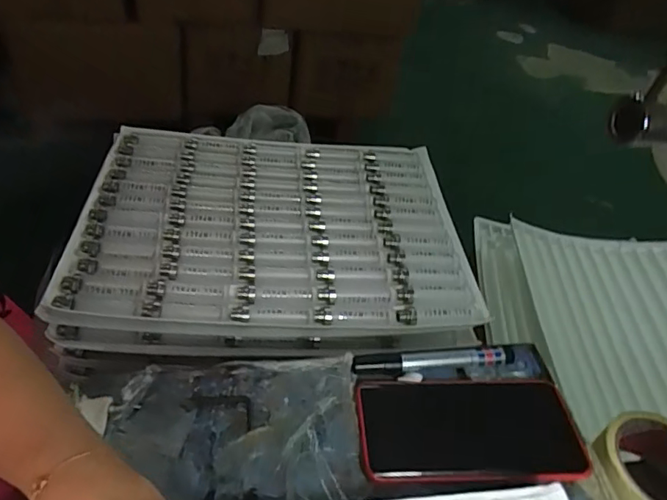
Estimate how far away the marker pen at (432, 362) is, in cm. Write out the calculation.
Edges: (351, 367), (513, 355)
Real size across the view: about 13.4 cm
Size in pixels = sqrt((513 - 351)^2 + (367 - 355)^2) = 162 px
Focal length: about 510 px
Distance = focal length * real size / size in pixels = 510 * 13.4 / 162 = 42.2 cm
